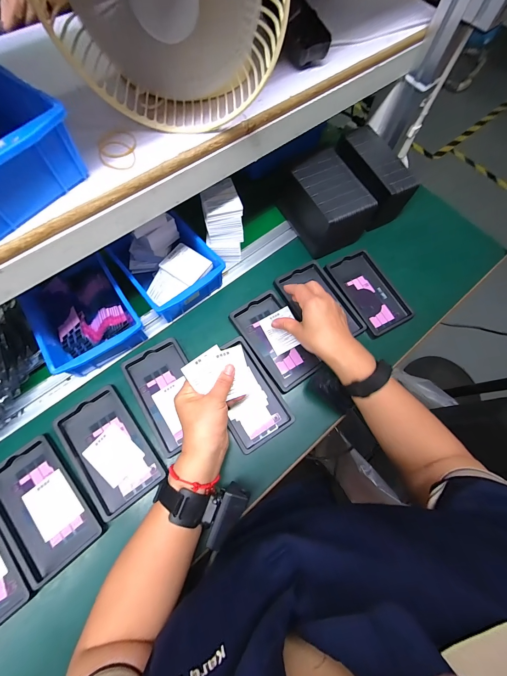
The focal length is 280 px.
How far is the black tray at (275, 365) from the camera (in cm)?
47.4
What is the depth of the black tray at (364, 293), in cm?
51.6
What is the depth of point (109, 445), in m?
0.394
